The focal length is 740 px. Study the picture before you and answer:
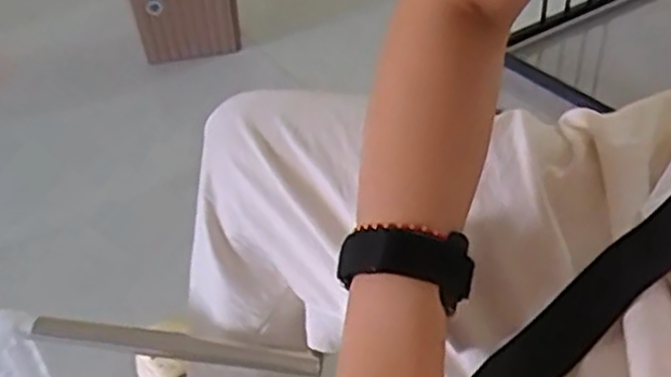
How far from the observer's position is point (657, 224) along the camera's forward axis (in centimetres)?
37.1

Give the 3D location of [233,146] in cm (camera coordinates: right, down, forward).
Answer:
(-7.6, -3.2, 54.6)

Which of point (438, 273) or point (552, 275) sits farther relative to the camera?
point (552, 275)

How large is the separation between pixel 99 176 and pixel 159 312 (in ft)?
1.179

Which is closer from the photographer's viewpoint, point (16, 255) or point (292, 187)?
point (292, 187)

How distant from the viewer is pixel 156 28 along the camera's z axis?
4.779 ft

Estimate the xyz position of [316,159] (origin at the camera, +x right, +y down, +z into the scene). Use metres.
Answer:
(-0.013, -0.020, 0.497)

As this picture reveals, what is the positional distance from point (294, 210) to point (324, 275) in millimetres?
50

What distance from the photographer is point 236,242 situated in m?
0.592

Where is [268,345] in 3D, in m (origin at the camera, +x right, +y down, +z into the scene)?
(-0.057, 0.132, 0.633)

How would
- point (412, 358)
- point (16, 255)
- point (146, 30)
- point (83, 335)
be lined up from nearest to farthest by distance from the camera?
point (412, 358)
point (83, 335)
point (16, 255)
point (146, 30)

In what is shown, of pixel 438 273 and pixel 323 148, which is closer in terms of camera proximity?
pixel 438 273

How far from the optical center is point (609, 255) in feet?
1.243

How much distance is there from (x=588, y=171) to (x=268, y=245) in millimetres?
240

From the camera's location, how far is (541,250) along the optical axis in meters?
0.406

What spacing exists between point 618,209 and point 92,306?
3.298 ft

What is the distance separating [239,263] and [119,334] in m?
0.125

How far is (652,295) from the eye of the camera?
1.182 ft

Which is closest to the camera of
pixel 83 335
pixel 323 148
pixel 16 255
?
pixel 323 148

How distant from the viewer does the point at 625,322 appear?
35.9 cm

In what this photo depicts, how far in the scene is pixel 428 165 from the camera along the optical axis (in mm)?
353

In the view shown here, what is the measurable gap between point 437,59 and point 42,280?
3.231 feet

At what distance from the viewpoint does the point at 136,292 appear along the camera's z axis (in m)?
1.259
